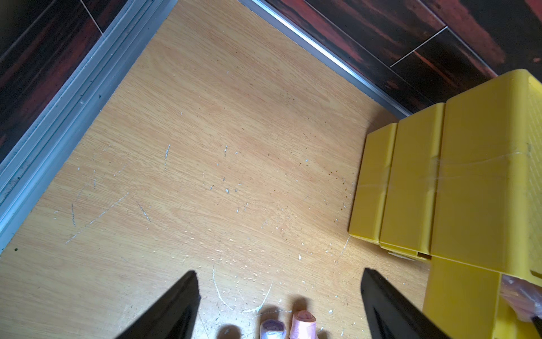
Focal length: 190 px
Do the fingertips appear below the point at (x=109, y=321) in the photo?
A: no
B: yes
A: no
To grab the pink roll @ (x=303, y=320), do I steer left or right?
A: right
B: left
A: right
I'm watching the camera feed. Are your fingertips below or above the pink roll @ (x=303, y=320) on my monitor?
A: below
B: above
B: above
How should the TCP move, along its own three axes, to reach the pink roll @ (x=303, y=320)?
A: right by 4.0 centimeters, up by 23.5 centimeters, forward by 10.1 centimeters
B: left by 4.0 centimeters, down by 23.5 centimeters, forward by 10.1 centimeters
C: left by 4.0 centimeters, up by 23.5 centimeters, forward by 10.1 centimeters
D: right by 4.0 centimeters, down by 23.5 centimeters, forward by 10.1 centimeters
D: right by 4.0 centimeters, down by 23.5 centimeters, forward by 10.1 centimeters
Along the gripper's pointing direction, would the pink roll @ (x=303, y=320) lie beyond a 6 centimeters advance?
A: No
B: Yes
B: Yes
